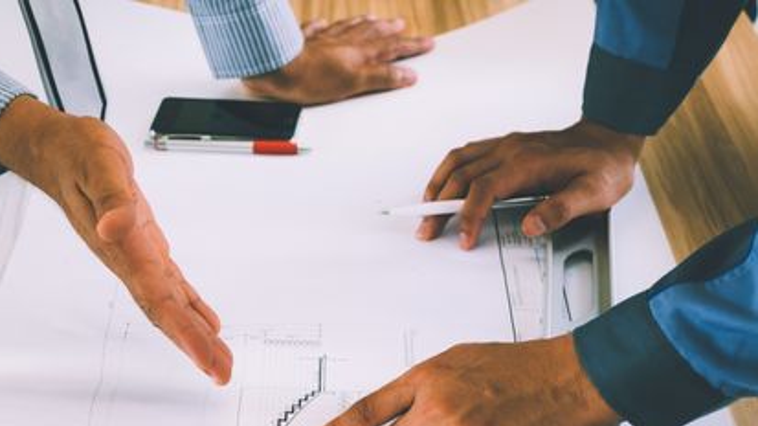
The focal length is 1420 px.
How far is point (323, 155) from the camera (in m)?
1.300
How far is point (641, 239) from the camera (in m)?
1.198
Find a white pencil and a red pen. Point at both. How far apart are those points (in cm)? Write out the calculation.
White pencil: pixel (456, 206), depth ≈ 120.2 cm
Red pen: pixel (228, 145), depth ≈ 130.3 cm
Gap in the image plane ≈ 20.5 cm
Depth gap = 130.3 - 120.2 = 10.1 cm
Distance = √(gap in the image plane² + depth gap²) = √(20.5² + 10.1²) = 22.9 cm
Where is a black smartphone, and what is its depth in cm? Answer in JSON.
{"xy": [224, 118], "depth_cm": 134.2}
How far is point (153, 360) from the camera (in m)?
1.119
